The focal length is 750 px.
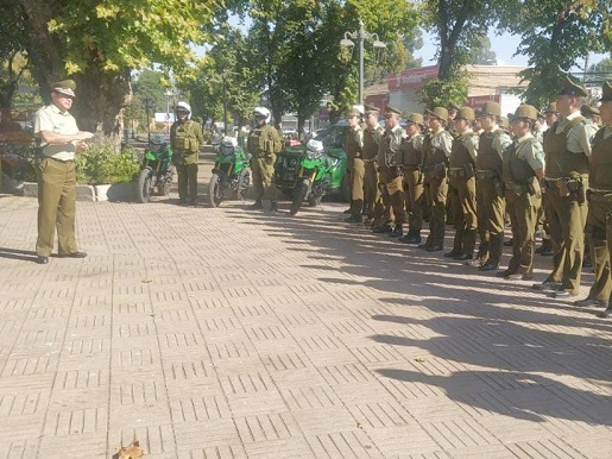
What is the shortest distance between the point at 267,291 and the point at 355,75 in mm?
28940

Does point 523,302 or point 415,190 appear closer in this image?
point 523,302

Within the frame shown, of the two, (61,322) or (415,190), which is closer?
(61,322)

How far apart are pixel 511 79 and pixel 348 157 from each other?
52.6 m

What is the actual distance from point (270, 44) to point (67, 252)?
23.7 meters

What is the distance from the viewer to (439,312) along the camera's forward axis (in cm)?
680

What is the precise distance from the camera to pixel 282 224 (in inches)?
503

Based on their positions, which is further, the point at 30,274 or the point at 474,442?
the point at 30,274

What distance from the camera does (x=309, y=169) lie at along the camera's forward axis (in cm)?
1403

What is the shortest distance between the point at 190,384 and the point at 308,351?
3.42 ft

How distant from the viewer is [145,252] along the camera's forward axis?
9.77 m

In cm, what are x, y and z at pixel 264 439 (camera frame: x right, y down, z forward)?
(-22, 114, 406)

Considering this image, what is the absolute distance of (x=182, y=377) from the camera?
16.5ft

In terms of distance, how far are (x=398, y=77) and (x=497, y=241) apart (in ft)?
160

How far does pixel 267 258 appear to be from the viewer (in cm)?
948

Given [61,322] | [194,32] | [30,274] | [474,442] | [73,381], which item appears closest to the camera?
[474,442]

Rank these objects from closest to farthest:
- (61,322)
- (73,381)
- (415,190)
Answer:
(73,381)
(61,322)
(415,190)

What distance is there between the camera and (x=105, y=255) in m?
9.58

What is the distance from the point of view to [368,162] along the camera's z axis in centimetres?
1215

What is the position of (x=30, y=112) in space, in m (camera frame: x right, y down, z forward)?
(-13.70, -5.82, 37.67)

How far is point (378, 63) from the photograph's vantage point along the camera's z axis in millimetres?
36334

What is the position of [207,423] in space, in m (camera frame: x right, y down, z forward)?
(-0.56, 1.10, 4.27)

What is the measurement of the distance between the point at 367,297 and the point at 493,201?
7.52ft
